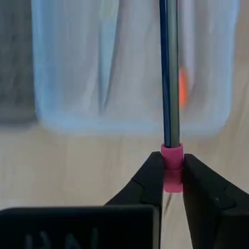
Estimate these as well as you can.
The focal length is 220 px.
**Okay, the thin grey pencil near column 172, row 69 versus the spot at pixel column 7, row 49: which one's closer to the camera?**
thin grey pencil near column 172, row 69

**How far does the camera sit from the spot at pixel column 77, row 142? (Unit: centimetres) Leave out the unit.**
20.0

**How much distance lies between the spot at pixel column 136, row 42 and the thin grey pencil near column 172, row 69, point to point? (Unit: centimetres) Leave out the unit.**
9.8

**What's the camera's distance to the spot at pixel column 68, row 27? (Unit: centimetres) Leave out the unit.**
18.5

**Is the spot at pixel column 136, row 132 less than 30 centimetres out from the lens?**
Yes.

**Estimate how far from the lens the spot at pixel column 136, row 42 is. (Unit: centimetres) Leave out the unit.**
17.6

